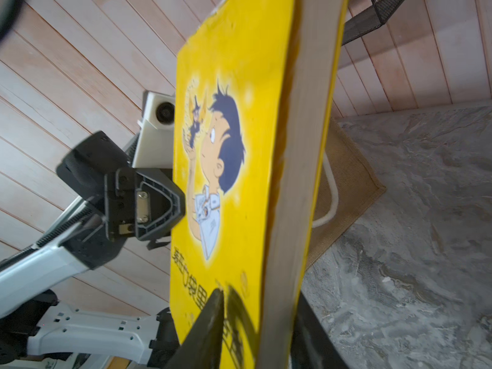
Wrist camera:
To centre the canvas bag at column 348, row 191 by extending the frame, which side should I extend, right or left? Format: JSON
Answer:
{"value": "right"}
Would the canvas bag at column 348, row 191 sit on the right once the photo is rotated through 180 degrees? Format: JSON
Answer:
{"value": "no"}
